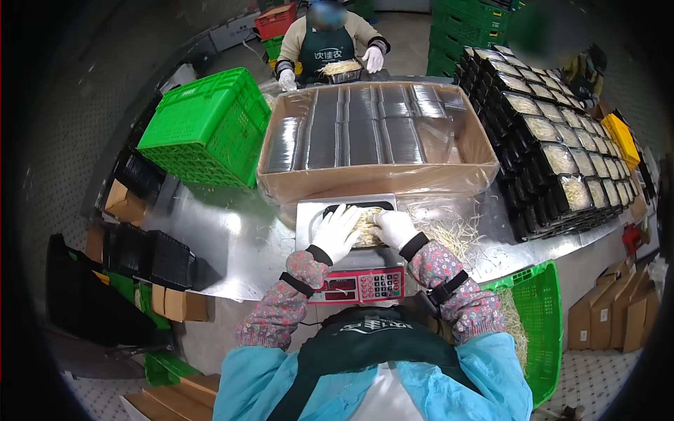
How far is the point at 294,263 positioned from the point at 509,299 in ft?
3.078

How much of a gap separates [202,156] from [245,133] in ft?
0.609

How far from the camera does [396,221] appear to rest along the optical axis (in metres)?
0.450

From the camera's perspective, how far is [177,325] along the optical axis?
1.182 metres

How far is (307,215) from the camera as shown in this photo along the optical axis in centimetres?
62.0

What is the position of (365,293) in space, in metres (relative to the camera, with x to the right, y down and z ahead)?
(0.056, 0.238, 0.571)

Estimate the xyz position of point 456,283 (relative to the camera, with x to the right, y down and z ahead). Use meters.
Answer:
(0.213, 0.143, 0.356)

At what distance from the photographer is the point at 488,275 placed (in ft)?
1.888

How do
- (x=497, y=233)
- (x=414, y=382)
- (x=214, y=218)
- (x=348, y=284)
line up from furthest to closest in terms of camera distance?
(x=214, y=218)
(x=497, y=233)
(x=348, y=284)
(x=414, y=382)

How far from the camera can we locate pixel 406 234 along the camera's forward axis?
43.7cm

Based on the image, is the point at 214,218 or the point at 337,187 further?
the point at 214,218

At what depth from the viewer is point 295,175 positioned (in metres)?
0.588

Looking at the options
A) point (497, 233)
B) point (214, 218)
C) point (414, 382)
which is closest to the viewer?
point (414, 382)

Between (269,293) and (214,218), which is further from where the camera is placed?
(214,218)

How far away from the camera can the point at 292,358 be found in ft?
0.938

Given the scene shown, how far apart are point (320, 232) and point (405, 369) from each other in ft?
1.169

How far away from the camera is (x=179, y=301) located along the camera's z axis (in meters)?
1.023

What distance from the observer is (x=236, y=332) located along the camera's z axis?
1.034ft

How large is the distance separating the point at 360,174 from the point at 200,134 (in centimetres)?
48.5

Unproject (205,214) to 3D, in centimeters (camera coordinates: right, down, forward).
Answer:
(-58.8, 2.8, 77.5)

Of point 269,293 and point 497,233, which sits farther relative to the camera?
point 497,233

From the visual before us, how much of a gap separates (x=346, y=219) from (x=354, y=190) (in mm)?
166

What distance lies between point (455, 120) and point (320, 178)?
0.611 meters
